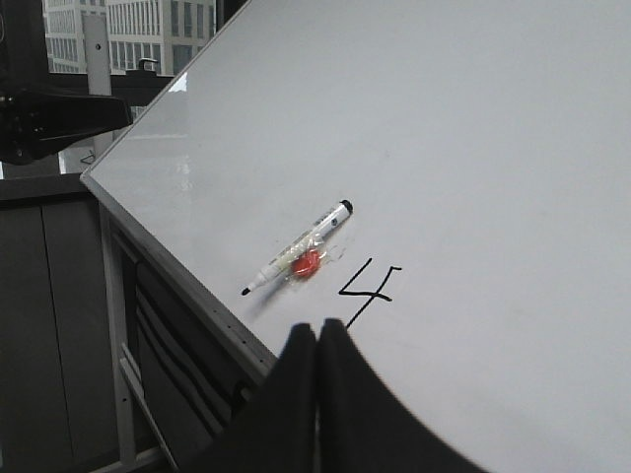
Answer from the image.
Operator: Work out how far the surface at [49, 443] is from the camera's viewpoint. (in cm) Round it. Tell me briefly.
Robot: About 119 cm.
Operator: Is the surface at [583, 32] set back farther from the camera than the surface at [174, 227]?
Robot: No
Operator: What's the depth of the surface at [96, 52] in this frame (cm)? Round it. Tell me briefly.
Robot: Depth: 90 cm.
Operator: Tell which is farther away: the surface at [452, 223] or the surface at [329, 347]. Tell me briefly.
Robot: It's the surface at [452, 223].
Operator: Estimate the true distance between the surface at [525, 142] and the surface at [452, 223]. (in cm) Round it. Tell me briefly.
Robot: Straight line: 9 cm.
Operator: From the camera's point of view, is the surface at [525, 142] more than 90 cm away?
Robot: No
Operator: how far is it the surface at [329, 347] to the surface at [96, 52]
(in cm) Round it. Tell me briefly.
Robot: Roughly 97 cm.
